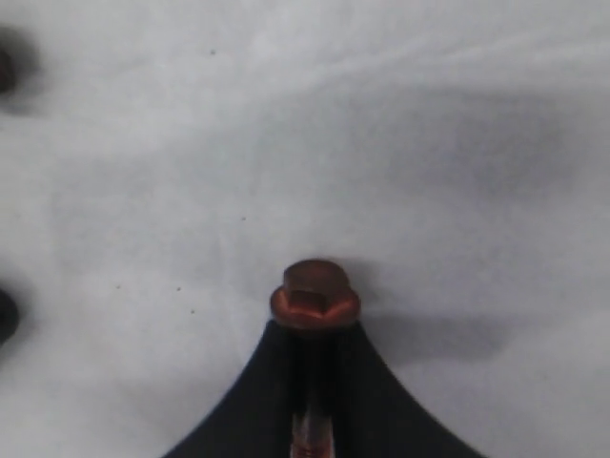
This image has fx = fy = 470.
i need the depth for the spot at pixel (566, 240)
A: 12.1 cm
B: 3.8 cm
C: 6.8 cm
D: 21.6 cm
A: 12.1 cm
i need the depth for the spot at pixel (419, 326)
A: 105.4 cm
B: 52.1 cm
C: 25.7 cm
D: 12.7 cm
D: 12.7 cm
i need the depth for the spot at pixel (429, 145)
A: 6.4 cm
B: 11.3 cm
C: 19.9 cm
B: 11.3 cm
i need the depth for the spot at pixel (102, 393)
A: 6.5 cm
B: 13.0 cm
B: 13.0 cm
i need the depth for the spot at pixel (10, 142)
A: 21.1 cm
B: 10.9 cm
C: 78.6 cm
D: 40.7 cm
B: 10.9 cm
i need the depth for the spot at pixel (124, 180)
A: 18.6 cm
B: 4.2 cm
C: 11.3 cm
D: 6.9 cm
C: 11.3 cm
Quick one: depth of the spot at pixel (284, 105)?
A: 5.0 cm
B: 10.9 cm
B: 10.9 cm
